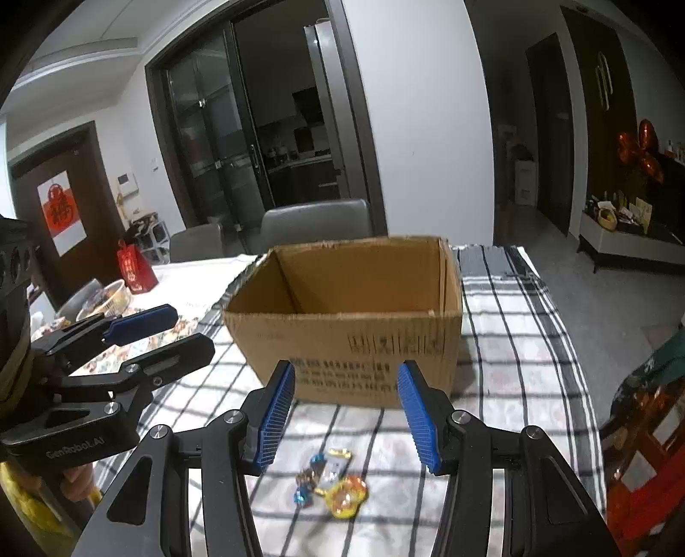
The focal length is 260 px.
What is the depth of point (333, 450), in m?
0.254
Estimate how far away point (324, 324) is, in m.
0.218
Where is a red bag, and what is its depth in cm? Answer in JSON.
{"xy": [134, 268], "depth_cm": 71.5}
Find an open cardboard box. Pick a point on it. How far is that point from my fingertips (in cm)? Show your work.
Where the fingertips would meet: pixel (348, 367), depth ~ 12.9 cm
Open cardboard box: pixel (351, 326), depth ~ 21.2 cm
Ahead = object depth - fingertip depth = 21.2 - 12.9 = 8.3 cm
Right of the fingertips ~ 0.3 cm
Down from the fingertips ~ -1.1 cm
Distance = sqrt(ahead**2 + right**2 + down**2) = sqrt(8.3**2 + 0.3**2 + (-1.1)**2) = 8.4 cm
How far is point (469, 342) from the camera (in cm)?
34.7
